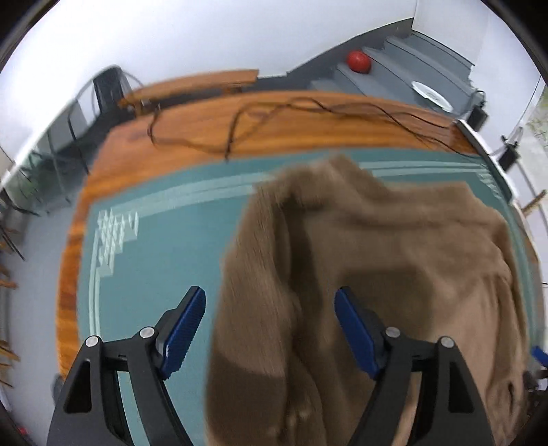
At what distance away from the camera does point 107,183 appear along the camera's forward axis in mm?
255

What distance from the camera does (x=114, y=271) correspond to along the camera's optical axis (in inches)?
7.59

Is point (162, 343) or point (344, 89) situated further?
point (344, 89)

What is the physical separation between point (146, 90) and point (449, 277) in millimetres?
1735

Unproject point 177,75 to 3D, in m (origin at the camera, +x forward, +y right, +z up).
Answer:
(1.064, -0.668, 1.128)

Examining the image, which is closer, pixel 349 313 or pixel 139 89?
pixel 349 313

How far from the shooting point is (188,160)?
10.25 inches

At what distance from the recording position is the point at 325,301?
156 mm

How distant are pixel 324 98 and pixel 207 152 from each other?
22.9 cm

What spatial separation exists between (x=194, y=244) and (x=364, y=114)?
1.098ft

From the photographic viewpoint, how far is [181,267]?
195mm

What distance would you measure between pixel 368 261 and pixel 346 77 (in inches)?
62.43

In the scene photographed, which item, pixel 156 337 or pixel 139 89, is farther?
pixel 139 89

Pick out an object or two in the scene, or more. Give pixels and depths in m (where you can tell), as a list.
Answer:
- teal mat [154, 260]: 0.198 m
- wooden table [274, 120]: 0.286 m
- brown fuzzy garment [393, 247]
- red ball [358, 61]

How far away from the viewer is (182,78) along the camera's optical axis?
1.047 metres

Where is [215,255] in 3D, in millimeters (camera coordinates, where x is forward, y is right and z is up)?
(200, -55, -20)

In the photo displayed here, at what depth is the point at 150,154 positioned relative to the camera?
0.892 ft

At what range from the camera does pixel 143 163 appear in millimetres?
266
